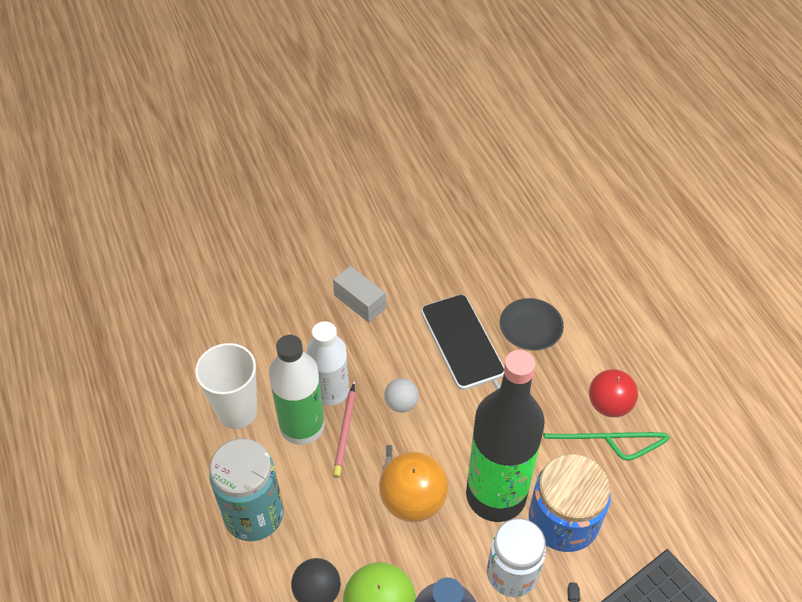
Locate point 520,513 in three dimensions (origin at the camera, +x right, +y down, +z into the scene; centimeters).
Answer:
(14.7, 26.1, 120.7)

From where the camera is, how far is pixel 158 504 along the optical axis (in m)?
1.214

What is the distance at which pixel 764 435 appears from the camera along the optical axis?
4.172 ft

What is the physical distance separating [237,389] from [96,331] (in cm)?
29.8

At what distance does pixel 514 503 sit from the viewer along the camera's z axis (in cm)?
116.6

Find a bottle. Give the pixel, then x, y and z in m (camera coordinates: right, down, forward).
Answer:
(505, 444), at (0.112, 0.153, 1.047)

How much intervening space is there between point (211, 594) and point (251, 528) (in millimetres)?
89

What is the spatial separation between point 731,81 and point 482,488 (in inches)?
36.60

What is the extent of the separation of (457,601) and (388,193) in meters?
0.746

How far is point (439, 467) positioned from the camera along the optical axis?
3.853 feet

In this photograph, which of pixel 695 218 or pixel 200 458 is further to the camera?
pixel 695 218

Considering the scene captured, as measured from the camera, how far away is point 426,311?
1.379 meters

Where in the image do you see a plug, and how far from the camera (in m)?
[573, 592], 1.138 m

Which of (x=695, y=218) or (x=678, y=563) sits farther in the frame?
(x=695, y=218)

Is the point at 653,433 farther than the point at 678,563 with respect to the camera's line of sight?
Yes

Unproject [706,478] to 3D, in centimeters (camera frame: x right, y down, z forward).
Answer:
(38.5, 22.4, 123.5)

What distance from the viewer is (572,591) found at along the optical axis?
1138mm

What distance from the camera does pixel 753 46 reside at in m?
1.734

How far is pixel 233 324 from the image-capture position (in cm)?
137.5
